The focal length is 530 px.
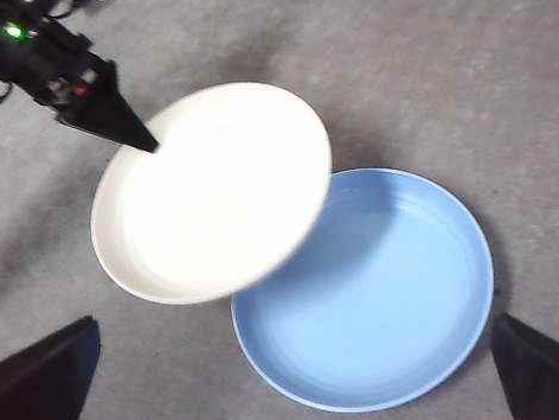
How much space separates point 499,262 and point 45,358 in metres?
0.361

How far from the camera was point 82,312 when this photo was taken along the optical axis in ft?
1.638

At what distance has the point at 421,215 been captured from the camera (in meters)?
0.429

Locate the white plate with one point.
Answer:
[207, 195]

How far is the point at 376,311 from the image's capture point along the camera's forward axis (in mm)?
403

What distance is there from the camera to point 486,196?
42.8cm

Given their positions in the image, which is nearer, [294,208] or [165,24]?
[294,208]

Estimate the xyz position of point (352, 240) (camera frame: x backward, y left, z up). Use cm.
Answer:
(-44.1, -6.0, -2.5)

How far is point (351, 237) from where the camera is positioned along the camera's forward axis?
0.442 metres

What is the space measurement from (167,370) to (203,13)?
0.466 m

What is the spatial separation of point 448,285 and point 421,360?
2.35 inches

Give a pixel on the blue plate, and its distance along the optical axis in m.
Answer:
(380, 301), 0.406 m

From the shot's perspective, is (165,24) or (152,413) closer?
(152,413)

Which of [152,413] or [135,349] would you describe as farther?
[135,349]

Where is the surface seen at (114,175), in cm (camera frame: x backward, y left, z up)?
(-45.5, 13.9, 3.0)

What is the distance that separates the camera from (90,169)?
1.981 ft

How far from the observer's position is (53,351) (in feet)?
0.343

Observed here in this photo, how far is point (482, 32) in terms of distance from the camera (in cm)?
52.1

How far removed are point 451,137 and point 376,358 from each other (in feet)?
0.685
